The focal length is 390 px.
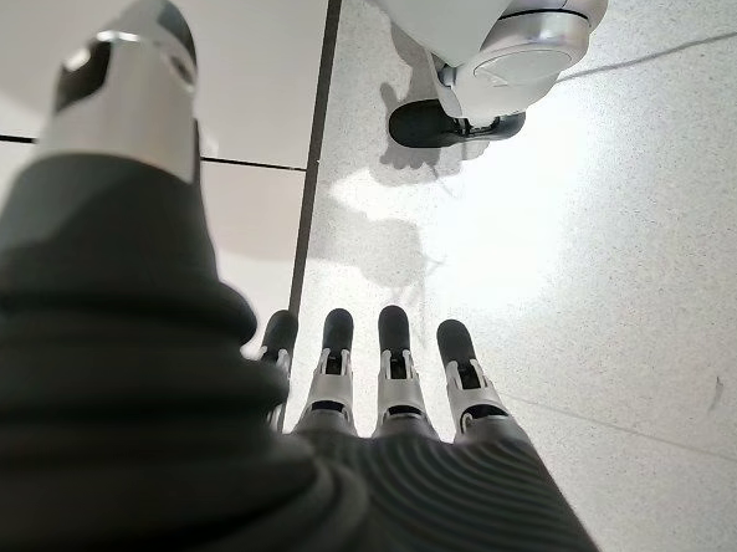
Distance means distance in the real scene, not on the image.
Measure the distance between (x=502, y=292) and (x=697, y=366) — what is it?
281mm

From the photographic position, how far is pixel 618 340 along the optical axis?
61.5 centimetres

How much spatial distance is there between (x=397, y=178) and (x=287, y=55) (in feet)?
0.814

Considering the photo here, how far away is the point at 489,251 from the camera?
61.5 cm

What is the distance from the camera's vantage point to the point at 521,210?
1.942 feet

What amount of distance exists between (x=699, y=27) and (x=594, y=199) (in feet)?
0.800

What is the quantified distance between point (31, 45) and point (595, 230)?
0.643 m

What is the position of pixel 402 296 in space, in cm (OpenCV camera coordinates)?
(5.7, 3.4, 66.1)

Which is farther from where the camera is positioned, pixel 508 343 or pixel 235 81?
pixel 508 343

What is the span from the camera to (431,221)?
0.622 metres

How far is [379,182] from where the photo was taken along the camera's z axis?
2.047 feet

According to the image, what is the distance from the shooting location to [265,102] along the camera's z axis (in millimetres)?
423

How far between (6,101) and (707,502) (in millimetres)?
934

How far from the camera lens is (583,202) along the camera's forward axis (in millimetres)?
578

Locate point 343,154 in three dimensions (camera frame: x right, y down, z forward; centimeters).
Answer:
(-4.1, -20.0, 62.4)

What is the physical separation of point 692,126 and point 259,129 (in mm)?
568

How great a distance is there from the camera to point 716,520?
0.649 meters

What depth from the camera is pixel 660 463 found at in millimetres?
645

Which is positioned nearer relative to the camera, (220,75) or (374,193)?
(220,75)

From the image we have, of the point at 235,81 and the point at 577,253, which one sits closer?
the point at 235,81

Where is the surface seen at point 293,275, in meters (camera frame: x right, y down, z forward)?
(-0.125, -0.001, 0.643)
